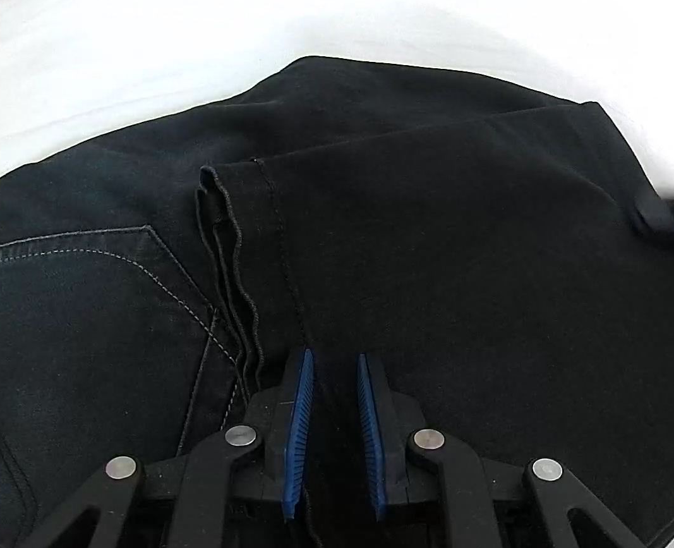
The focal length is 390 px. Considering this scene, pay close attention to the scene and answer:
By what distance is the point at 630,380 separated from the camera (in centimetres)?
13.9

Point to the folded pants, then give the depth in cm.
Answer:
(471,261), 15.1 cm

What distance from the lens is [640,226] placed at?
0.582 ft

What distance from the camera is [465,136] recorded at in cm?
17.1

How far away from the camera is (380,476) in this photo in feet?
0.235

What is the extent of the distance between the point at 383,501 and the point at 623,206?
21.6cm

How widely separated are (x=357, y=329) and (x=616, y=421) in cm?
12.3

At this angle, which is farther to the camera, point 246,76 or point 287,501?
point 246,76

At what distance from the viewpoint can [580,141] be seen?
202 mm

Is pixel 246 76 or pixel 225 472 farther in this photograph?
pixel 246 76

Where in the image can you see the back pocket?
[48, 336]

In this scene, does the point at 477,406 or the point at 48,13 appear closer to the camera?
the point at 477,406

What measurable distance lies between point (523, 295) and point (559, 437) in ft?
0.198

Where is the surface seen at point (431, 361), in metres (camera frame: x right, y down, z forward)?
(0.033, 0.031, 0.133)

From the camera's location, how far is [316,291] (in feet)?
0.442

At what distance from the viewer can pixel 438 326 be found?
138 millimetres

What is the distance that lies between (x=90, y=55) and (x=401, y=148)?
329 mm

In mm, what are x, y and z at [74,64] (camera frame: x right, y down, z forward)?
(-247, -195, 268)

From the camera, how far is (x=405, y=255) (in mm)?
147

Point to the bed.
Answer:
(232, 45)
